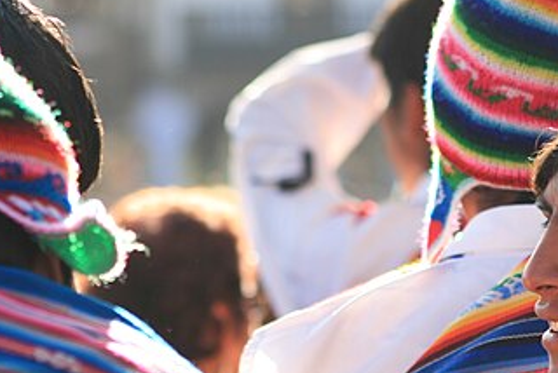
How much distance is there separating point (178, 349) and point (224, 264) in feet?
0.95

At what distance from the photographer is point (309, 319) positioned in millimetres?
6313

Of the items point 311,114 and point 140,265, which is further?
point 311,114

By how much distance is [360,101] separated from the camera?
11607 millimetres

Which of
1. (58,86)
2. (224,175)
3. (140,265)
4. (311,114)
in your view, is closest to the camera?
(58,86)

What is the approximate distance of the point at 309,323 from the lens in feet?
20.7

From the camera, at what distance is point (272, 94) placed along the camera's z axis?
37.7ft

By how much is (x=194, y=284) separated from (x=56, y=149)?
15.1ft

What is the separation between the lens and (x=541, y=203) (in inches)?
203

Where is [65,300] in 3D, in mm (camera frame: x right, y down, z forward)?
(-221, 118, 3801)

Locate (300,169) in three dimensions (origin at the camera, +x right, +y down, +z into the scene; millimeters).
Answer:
(66, -50, 11175)

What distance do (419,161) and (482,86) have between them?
2.48 metres

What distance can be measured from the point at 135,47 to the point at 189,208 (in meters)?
63.0

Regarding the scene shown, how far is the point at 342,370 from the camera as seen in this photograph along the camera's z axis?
19.9 feet

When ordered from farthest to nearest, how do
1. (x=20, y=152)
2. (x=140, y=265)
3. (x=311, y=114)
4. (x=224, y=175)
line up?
(x=224, y=175), (x=311, y=114), (x=140, y=265), (x=20, y=152)

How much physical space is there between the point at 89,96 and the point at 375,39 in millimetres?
3373

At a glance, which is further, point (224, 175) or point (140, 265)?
point (224, 175)

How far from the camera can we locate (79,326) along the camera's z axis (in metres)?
3.73

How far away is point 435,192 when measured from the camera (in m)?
6.36

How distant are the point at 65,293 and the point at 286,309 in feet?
22.8

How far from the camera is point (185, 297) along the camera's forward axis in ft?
27.9

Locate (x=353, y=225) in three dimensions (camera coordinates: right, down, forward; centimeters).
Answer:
(22, 11, 1068)

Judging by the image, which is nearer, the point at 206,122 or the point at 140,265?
the point at 140,265
